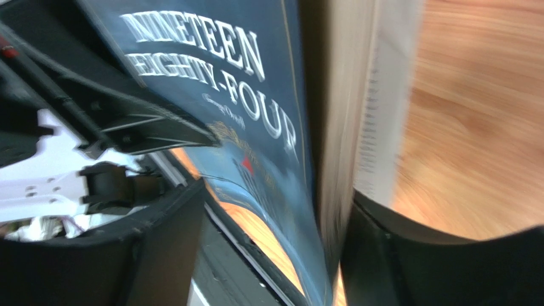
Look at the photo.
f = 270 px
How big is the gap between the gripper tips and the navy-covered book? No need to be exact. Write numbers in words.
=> seven centimetres
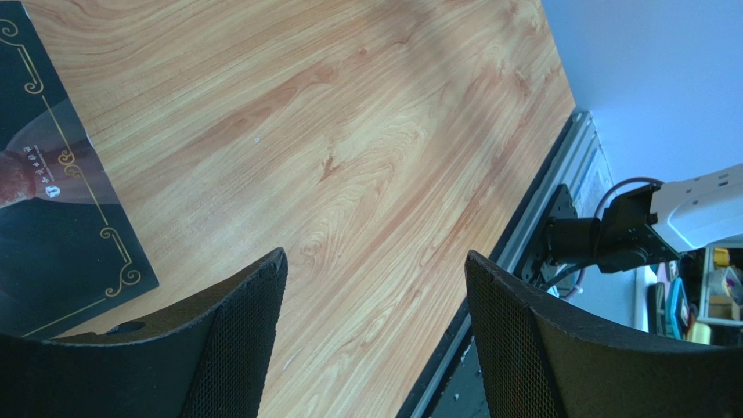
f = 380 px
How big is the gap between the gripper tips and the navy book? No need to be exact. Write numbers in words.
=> fifteen centimetres
